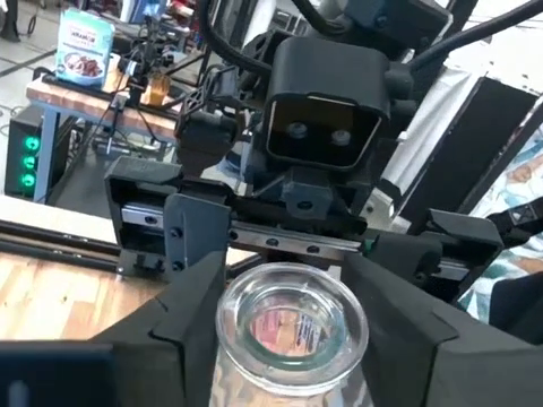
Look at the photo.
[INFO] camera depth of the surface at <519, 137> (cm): 223.8
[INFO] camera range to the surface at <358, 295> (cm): 9.4
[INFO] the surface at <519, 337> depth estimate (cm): 114.1
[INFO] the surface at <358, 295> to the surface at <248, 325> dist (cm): 2.9
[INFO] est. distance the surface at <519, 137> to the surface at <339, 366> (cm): 264.4
